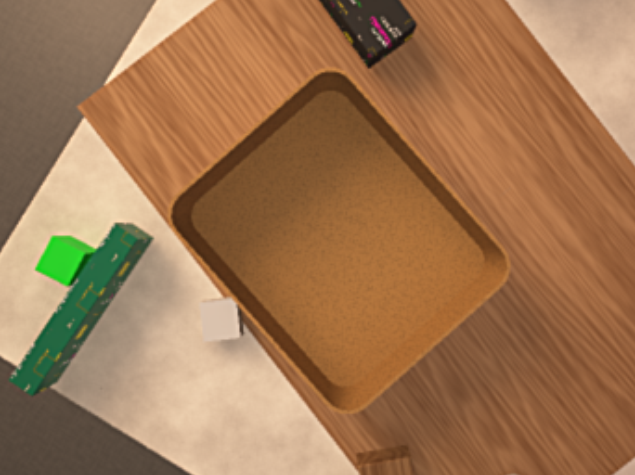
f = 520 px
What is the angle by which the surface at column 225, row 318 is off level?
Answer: Approx. 0 degrees.
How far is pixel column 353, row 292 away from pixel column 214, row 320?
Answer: Approx. 133 mm.
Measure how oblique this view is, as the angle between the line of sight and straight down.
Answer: Approx. 2 degrees.
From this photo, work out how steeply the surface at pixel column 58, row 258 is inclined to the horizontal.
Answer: Approx. 0 degrees.
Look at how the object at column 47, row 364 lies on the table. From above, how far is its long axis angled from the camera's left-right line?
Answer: Approx. 56 degrees.
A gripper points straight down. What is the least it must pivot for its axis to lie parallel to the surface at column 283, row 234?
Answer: Approx. 90 degrees.
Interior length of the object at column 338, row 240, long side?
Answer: Approx. 233 mm.
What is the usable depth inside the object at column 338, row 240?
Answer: Approx. 63 mm.
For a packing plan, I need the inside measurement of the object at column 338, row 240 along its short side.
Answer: Approx. 193 mm.
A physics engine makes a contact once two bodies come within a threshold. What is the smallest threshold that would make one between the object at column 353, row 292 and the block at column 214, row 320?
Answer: Approx. 8 mm.
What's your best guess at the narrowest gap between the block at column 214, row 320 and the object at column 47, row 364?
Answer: Approx. 73 mm.
